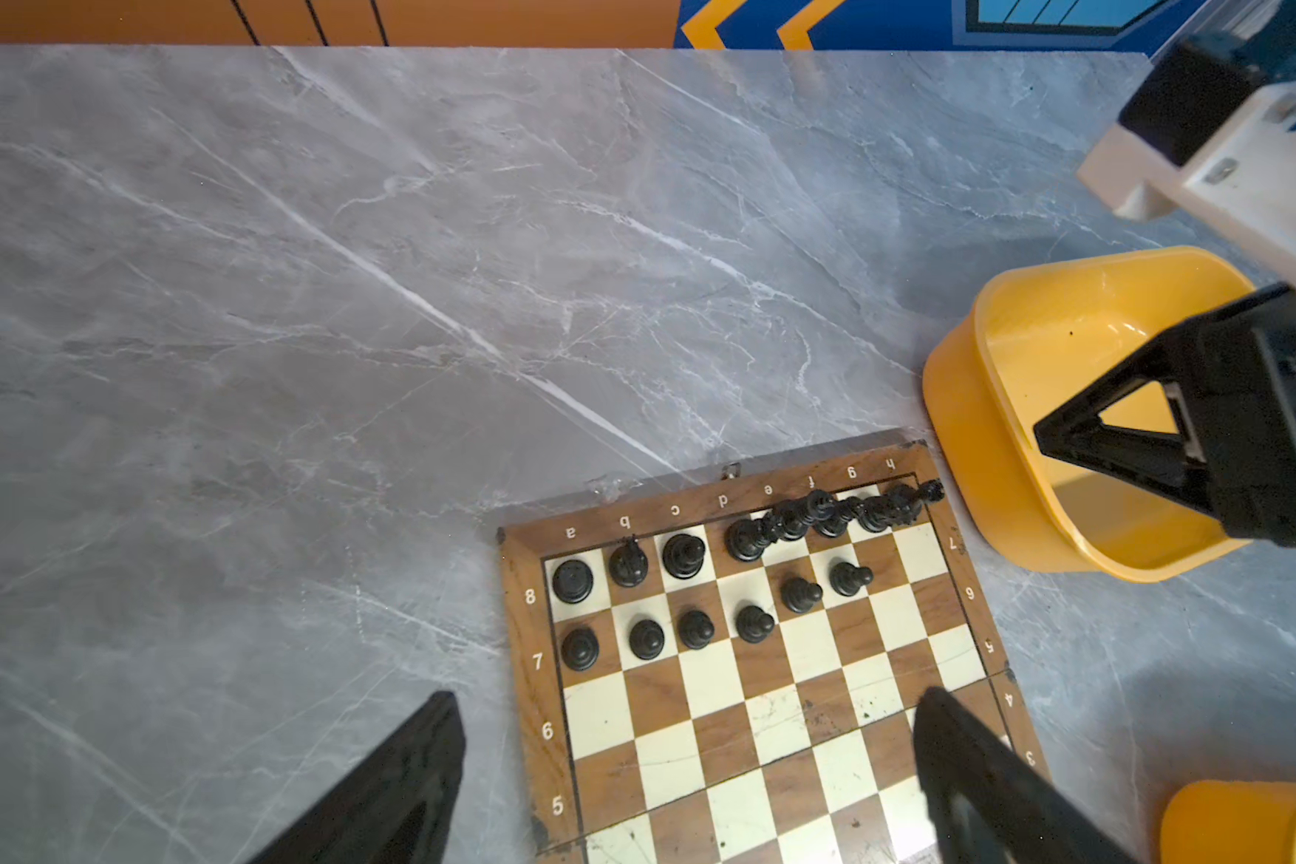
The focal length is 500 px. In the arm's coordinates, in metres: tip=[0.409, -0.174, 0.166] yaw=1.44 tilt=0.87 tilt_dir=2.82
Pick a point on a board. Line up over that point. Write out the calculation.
Board: at (721, 765)
Spot straight below the gripper: (619, 681)
Gap right in the picture ≈ 0.046 m
Gap up in the picture ≈ -0.032 m
Picture right, in the arm's axes = (cos(yaw), sin(yaw)) = (cos(1.44), sin(1.44)) = (0.130, 0.991)
Picture up, in the arm's axes = (-sin(yaw), cos(yaw)) = (-0.991, 0.130)
Move = gap right * picture right + gap up * picture up = 0.046 * (0.130, 0.991) + (-0.032) * (-0.991, 0.130) = (0.038, 0.041) m
New position = tip + move = (0.409, -0.174) + (0.038, 0.041) = (0.447, -0.133) m
Length of the move = sqrt(0.038^2 + 0.041^2) = 0.056 m
Already lined up (within 0.02 m)? 0.056 >= 0.02, so no
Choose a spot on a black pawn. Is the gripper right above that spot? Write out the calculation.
Black pawn: at (578, 644)
Spot straight below the gripper: (619, 681)
Gap right in the picture ≈ -0.018 m
Gap up in the picture ≈ 0.014 m
Picture right, in the arm's axes = (cos(yaw), sin(yaw)) = (cos(1.44), sin(1.44)) = (0.130, 0.991)
Picture up, in the arm's axes = (-sin(yaw), cos(yaw)) = (-0.991, 0.130)
Move = gap right * picture right + gap up * picture up = -0.018 * (0.130, 0.991) + 0.014 * (-0.991, 0.130) = (-0.016, -0.016) m
New position = tip + move = (0.409, -0.174) + (-0.016, -0.016) = (0.393, -0.190) m
Length of the move = sqrt((-0.016)^2 + (-0.016)^2) = 0.023 m
Lined up (within 0.02 m)? 0.023 >= 0.02, so no
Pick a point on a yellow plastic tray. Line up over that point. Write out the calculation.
Yellow plastic tray: at (1056, 321)
Spot straight below the gripper: (619, 681)
Gap right in the picture ≈ 0.302 m
Gap up in the picture ≈ 0.212 m
Picture right, in the arm's axes = (cos(yaw), sin(yaw)) = (cos(1.44), sin(1.44)) = (0.130, 0.991)
Picture up, in the arm's axes = (-sin(yaw), cos(yaw)) = (-0.991, 0.130)
Move = gap right * picture right + gap up * picture up = 0.302 * (0.130, 0.991) + 0.212 * (-0.991, 0.130) = (-0.171, 0.327) m
New position = tip + move = (0.409, -0.174) + (-0.171, 0.327) = (0.238, 0.153) m
Length of the move = sqrt((-0.171)^2 + 0.327^2) = 0.369 m
Already lined up (within 0.02 m)? 0.369 >= 0.02, so no
